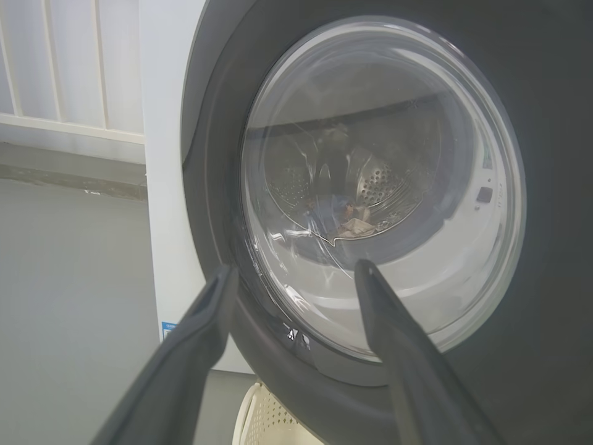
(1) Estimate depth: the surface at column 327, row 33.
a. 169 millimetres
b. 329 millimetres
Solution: b
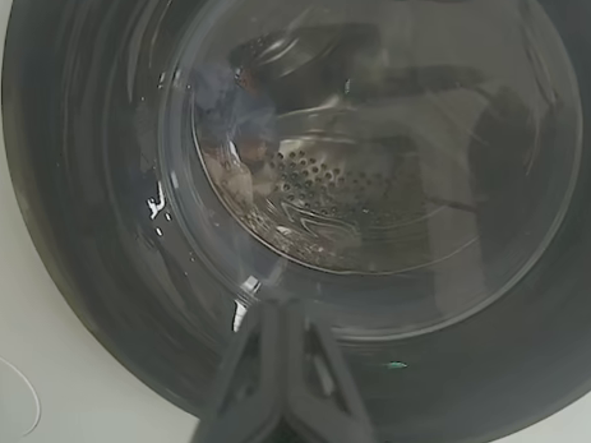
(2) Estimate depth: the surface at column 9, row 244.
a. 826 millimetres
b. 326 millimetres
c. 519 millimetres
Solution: c
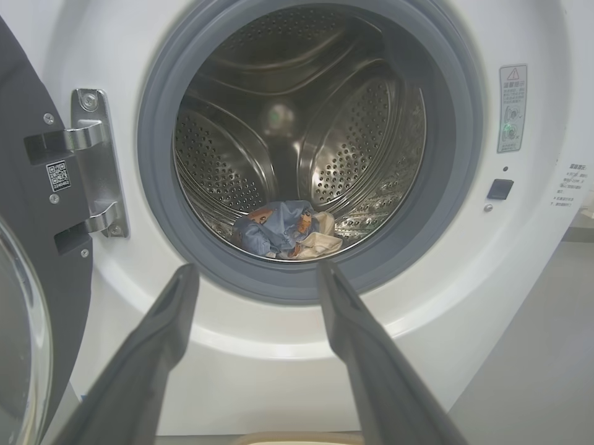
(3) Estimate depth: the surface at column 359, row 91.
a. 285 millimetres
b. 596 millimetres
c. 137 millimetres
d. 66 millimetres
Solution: b
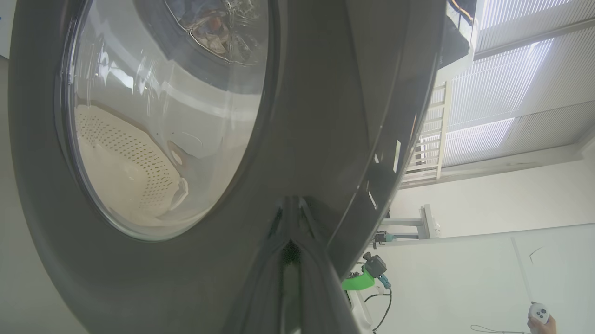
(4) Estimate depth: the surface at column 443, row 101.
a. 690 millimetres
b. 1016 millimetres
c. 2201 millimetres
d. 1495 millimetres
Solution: d
